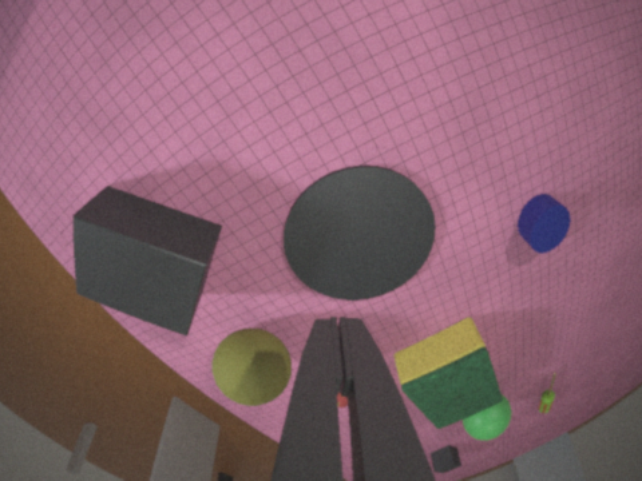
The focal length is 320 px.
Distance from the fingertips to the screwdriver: 41 cm.
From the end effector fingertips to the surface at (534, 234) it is 15 cm.
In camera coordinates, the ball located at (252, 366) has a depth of 19 cm.
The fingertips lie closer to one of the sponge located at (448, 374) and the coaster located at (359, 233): the coaster.
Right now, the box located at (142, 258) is 10 cm from the gripper tips.
